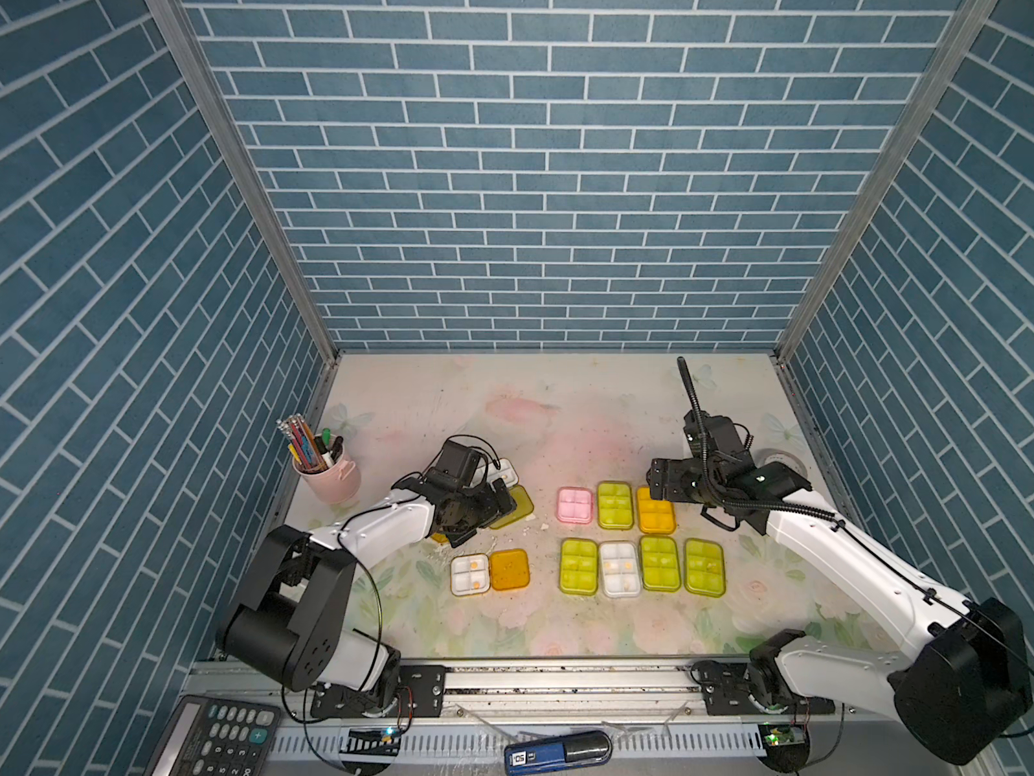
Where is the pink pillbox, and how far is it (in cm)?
(573, 506), 94.9 cm
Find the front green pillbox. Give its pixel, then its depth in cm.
(579, 556), 88.2 cm
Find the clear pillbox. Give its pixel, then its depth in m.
(619, 561), 0.880 m
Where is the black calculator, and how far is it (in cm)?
(199, 724), 70.2 cm
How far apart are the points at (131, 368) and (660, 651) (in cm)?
90.6
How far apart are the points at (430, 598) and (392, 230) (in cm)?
73.5
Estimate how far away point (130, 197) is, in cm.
65.7
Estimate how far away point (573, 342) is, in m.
1.258
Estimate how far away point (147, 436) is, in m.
0.678
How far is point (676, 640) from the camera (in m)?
0.807
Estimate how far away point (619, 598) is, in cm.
84.8
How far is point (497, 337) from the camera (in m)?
1.246
